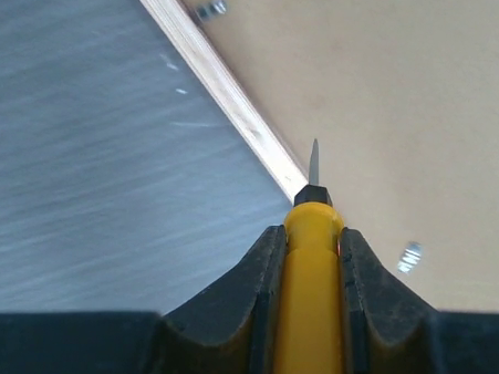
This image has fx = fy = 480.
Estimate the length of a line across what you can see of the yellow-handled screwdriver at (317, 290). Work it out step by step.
Actual size: about 1.3 cm
Edge pixels: (280, 290), (341, 290)
Size in pixels = 341 - 280 = 61 px
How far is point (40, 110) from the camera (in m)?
0.270
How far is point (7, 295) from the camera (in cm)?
30.3
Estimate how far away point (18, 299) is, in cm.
30.4
